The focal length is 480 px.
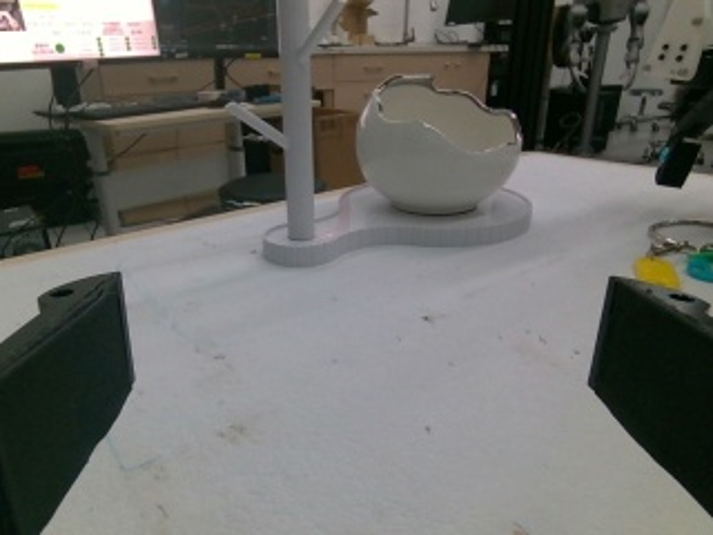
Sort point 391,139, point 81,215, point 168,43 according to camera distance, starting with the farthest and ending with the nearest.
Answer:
point 81,215
point 168,43
point 391,139

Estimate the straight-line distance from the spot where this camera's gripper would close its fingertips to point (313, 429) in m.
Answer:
0.09

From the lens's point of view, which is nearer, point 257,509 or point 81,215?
point 257,509

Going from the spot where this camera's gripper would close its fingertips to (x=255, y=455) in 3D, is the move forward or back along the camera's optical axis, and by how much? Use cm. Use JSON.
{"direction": "forward", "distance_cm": 5.6}

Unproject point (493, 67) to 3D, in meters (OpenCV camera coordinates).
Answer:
(0.844, -1.243, 3.080)

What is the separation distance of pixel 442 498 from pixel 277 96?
1608mm

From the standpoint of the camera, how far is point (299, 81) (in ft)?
1.02

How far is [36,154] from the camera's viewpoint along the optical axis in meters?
1.96

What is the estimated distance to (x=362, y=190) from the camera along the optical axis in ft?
1.59

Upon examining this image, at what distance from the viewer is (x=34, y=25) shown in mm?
1316

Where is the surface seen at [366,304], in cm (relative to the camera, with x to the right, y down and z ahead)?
(0.5, 2.1, 28.5)

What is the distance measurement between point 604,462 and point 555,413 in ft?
0.09

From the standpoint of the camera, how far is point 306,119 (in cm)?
32.5

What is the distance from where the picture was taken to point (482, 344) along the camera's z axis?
246 mm

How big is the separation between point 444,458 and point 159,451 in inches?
4.01

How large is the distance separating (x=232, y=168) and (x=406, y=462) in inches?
75.23

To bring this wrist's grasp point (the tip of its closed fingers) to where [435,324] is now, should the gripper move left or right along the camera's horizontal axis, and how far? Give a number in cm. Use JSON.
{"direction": "right", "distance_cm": 4.2}

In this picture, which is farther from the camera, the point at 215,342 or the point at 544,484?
the point at 215,342

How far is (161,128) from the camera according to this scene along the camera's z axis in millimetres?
1322

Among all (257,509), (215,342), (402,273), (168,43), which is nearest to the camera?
(257,509)

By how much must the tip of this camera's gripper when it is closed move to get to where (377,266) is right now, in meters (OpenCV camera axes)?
(0.014, -0.007, 0.227)

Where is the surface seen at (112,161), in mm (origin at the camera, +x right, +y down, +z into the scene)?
(-879, -382, 1655)

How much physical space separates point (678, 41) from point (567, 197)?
176mm

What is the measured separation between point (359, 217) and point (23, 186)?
7.279ft

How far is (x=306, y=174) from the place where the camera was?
0.34 m

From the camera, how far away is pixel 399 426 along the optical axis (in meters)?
0.19

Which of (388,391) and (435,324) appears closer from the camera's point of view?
(388,391)
